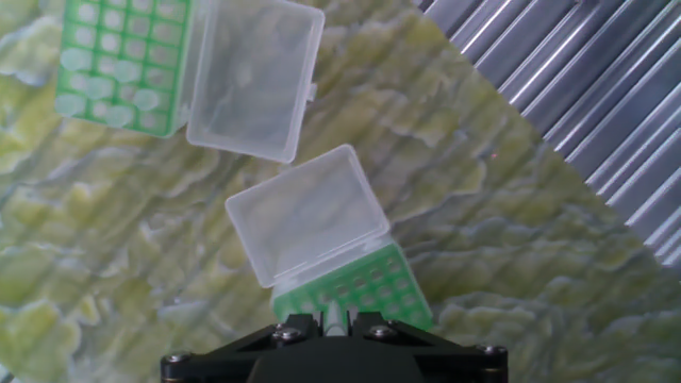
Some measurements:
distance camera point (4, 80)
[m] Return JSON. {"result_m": 0.478}
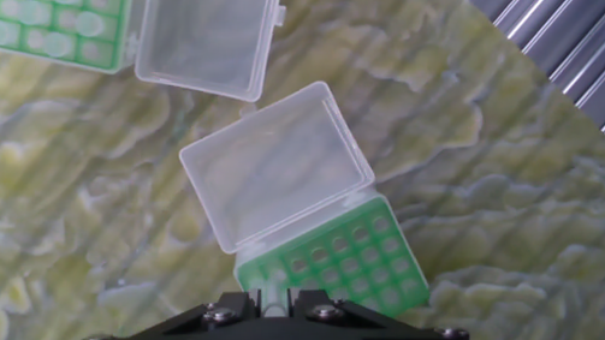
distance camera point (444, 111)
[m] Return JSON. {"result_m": 0.530}
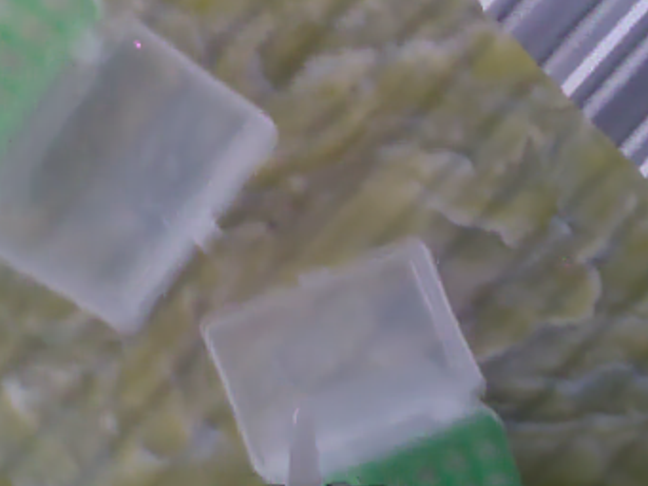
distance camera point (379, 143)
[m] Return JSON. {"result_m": 0.543}
